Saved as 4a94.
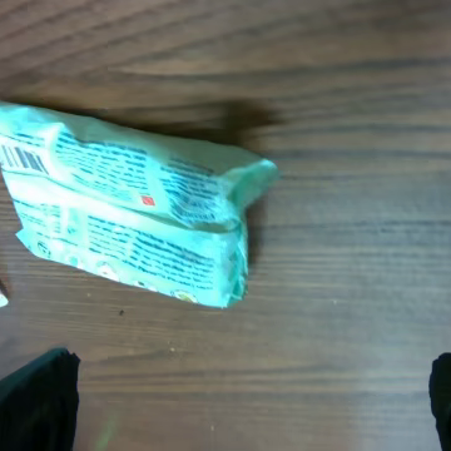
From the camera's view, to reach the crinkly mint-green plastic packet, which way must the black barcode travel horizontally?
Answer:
right
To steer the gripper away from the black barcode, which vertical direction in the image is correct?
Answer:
down
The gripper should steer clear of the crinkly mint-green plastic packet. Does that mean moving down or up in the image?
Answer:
down
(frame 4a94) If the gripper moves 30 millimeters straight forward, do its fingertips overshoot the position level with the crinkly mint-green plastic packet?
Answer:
no
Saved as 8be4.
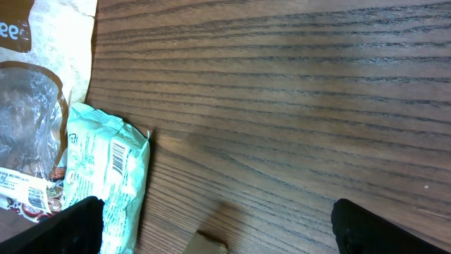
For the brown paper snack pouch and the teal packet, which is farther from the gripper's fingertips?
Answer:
the brown paper snack pouch
